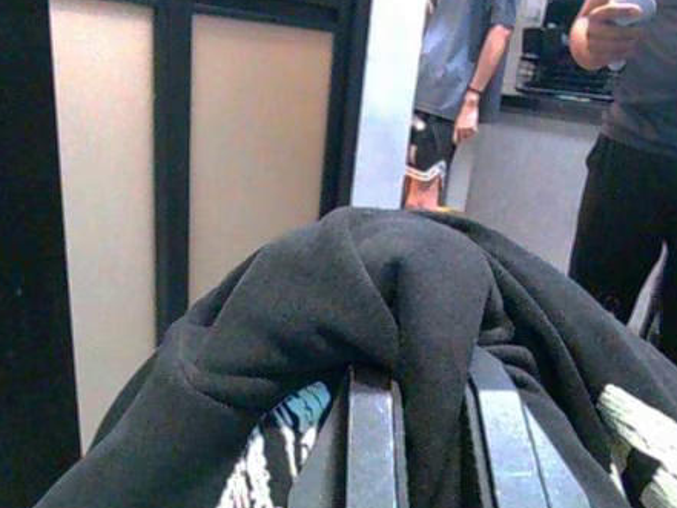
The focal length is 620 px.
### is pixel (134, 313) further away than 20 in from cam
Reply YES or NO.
YES

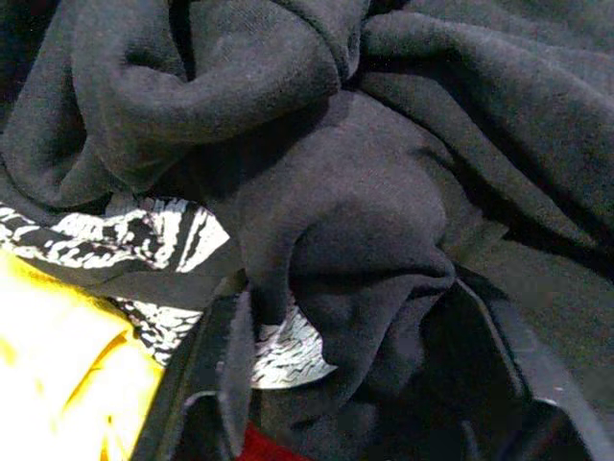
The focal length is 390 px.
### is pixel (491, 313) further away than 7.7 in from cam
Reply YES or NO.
NO

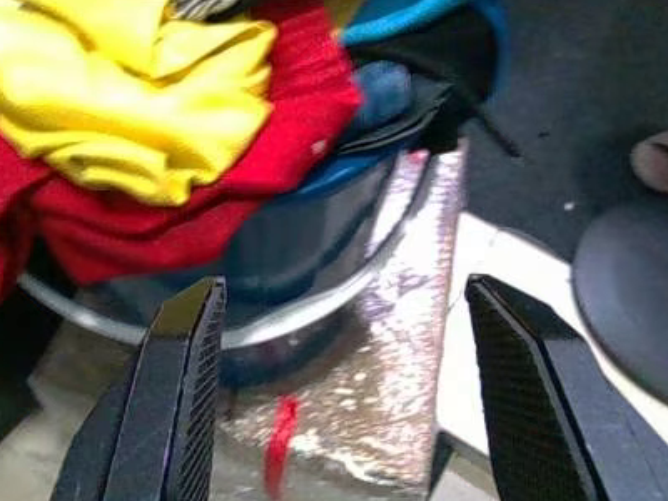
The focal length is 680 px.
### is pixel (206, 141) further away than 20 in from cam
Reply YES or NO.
NO

